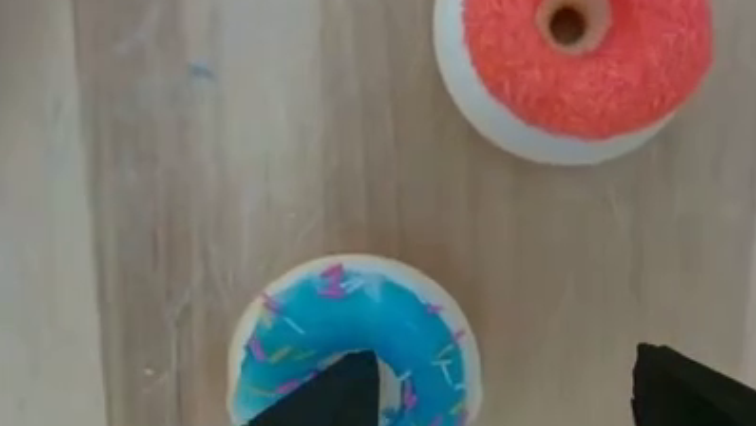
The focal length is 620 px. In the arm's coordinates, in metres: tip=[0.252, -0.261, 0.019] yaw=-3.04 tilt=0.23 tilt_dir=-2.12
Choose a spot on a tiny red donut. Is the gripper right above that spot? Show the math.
Tiny red donut: pixel (572, 25)
Where the gripper would land: (481, 333)
Error right in the image ≈ 0.014 m
Error up in the image ≈ 0.060 m
Image right, in the arm's axes = (cos(yaw), sin(yaw)) = (cos(-3.04), sin(-3.04)) = (-0.995, -0.101)
Image up, in the arm's axes = (-sin(yaw), cos(yaw)) = (0.101, -0.995)
Move = error right · image right + error up · image up = 0.014 · (-0.995, -0.101) + 0.060 · (0.101, -0.995) = (-0.008, -0.061) m
New position = tip + move = (0.252, -0.261) + (-0.008, -0.061) = (0.244, -0.322) m
Distance to move = √((-0.008)² + (-0.061)²) = 0.062 m
Lined up (within 0.02 m)? 0.062 ≥ 0.02, so no
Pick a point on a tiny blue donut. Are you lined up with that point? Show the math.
Tiny blue donut: pixel (348, 316)
Where the gripper would land: (481, 333)
Error right in the image ≈ -0.027 m
Error up in the image ≈ 0.008 m
Image right, in the arm's axes = (cos(yaw), sin(yaw)) = (cos(-3.04), sin(-3.04)) = (-0.995, -0.101)
Image up, in the arm's axes = (-sin(yaw), cos(yaw)) = (0.101, -0.995)
Move = error right · image right + error up · image up = -0.027 · (-0.995, -0.101) + 0.008 · (0.101, -0.995) = (0.028, -0.005) m
New position = tip + move = (0.252, -0.261) + (0.028, -0.005) = (0.280, -0.266) m
Distance to move = √(0.028² + (-0.005)²) = 0.028 m
Lined up (within 0.02 m)? 0.028 ≥ 0.02, so no
